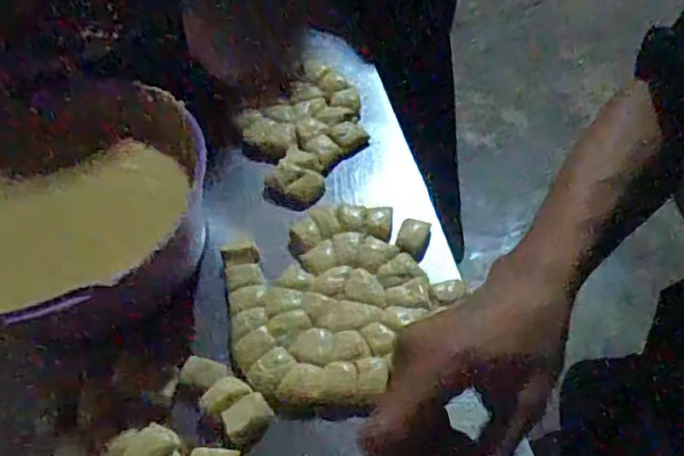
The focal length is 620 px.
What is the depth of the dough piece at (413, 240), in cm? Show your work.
Opposite edges: (428, 222), (415, 261)
Physical size ≈ 4.3 cm
Size in the image = √((428 - 415)² + (261 - 222)²) = 41 px
Distance from the camera = focal length · physical size / size in the image = 620 · 4.3 / 41 = 65.0 cm
